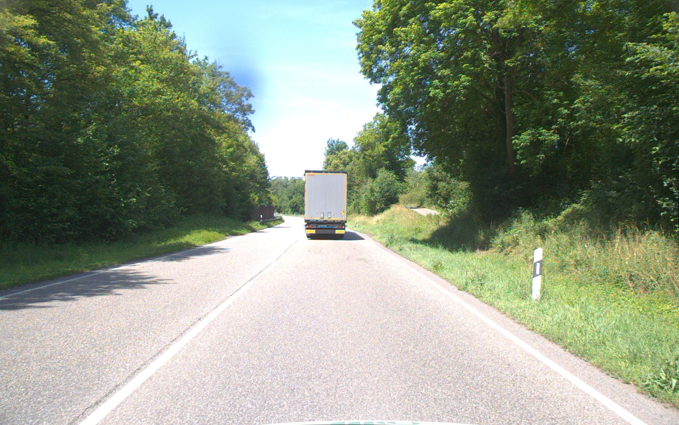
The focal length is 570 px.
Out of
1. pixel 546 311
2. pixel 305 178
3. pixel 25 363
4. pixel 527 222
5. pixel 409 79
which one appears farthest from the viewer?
pixel 305 178

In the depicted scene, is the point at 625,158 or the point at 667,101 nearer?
the point at 667,101

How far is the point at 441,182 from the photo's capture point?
41.0m

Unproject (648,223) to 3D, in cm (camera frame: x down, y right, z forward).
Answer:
(33, 725, 1367)

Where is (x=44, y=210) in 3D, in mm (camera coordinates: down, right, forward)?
(60, -11628, 22119)

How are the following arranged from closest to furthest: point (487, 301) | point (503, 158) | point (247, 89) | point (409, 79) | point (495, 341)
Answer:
point (495, 341) < point (487, 301) < point (409, 79) < point (503, 158) < point (247, 89)

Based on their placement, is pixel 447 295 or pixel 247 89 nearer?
pixel 447 295

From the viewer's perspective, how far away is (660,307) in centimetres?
944

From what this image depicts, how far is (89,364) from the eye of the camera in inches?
228

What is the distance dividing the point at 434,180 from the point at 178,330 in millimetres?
36449

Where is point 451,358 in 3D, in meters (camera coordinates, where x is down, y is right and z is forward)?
(1.53, 1.14, 6.16)

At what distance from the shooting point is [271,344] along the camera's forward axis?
267 inches

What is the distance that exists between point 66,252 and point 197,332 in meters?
16.7

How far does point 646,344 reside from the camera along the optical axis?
578 cm

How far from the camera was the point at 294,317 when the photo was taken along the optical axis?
28.2 feet

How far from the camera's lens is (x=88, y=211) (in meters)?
24.5

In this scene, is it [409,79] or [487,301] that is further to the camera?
[409,79]

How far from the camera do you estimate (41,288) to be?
11.5 meters

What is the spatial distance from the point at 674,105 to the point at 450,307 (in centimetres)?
696

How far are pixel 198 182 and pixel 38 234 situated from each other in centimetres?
2729

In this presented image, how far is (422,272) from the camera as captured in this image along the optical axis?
15633 millimetres

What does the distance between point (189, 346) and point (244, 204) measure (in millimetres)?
60213

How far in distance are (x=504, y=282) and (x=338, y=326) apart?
170 inches
